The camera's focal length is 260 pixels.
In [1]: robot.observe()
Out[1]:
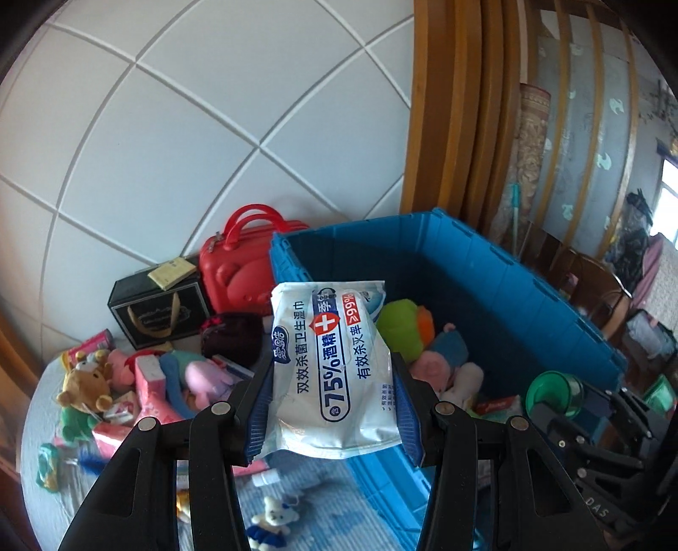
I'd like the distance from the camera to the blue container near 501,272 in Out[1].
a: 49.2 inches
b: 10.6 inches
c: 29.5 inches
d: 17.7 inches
d
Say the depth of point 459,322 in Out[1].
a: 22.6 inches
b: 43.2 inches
a
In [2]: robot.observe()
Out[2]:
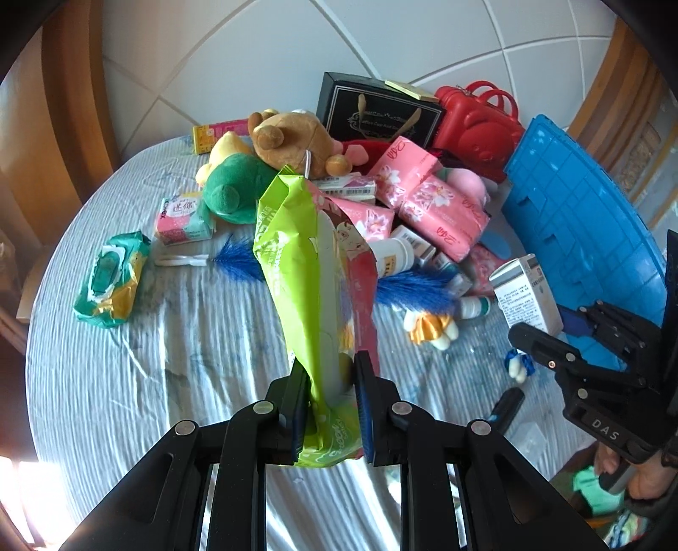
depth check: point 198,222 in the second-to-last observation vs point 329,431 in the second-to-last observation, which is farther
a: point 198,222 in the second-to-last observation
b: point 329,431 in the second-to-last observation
a
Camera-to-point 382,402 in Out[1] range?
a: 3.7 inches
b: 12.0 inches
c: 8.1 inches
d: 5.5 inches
a
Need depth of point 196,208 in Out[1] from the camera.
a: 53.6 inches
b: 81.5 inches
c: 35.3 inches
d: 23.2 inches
d
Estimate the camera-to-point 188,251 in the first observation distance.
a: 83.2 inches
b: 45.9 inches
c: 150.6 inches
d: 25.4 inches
d
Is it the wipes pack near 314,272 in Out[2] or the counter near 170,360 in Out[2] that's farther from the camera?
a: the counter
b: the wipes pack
a
